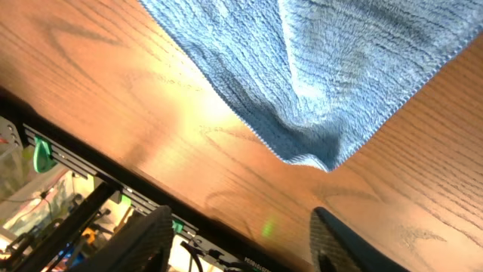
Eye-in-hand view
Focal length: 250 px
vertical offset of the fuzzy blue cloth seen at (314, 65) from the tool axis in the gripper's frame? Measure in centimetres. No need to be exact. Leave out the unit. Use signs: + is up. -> 4
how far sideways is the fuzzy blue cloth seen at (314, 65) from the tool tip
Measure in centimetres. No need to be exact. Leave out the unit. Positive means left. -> -5
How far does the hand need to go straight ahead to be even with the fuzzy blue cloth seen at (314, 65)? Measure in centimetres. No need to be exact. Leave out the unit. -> 10
